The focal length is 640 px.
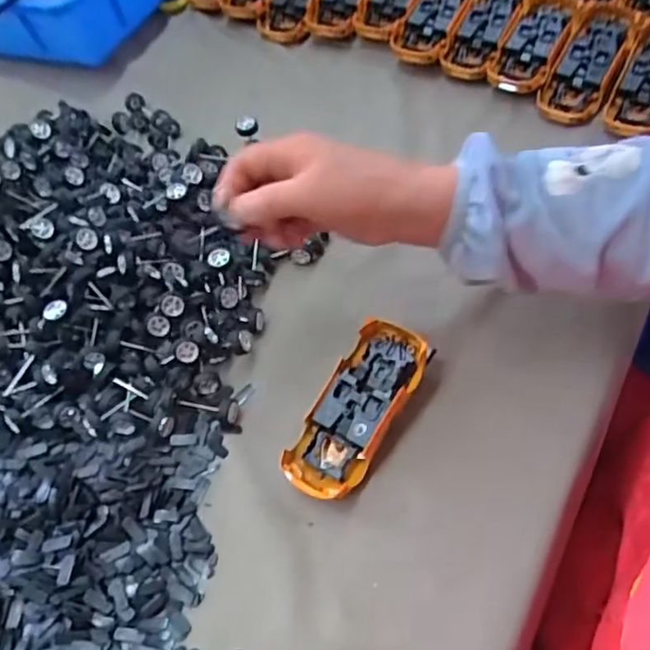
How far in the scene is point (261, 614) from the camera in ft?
1.293

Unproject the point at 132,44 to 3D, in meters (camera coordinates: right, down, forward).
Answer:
(-0.226, -0.331, 0.805)

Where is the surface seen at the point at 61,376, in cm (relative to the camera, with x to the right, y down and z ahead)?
(-19.5, 4.0, 49.5)

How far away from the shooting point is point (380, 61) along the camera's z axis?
65.9cm

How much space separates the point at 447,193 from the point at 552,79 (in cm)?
27.8

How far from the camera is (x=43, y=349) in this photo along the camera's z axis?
0.510 m

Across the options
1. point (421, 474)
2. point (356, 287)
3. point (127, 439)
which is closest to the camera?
point (421, 474)

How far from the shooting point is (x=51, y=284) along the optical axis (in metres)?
0.548

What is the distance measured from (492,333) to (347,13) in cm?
41.5

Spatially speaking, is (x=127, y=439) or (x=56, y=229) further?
(x=56, y=229)

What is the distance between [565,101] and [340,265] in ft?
0.876

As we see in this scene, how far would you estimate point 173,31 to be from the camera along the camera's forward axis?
76.7cm

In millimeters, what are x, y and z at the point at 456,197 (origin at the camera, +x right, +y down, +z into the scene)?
(81, -77, 390)

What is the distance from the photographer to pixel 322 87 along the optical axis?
675mm

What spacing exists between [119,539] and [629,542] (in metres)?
0.376

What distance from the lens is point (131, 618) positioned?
0.403m

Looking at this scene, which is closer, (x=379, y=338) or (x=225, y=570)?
(x=225, y=570)

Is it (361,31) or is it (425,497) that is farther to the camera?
(361,31)

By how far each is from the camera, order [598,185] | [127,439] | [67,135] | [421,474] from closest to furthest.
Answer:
[598,185], [421,474], [127,439], [67,135]

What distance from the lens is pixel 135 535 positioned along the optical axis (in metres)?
0.431

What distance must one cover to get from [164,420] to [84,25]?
18.03 inches

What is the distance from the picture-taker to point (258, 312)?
1.676ft

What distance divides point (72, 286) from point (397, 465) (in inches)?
11.42
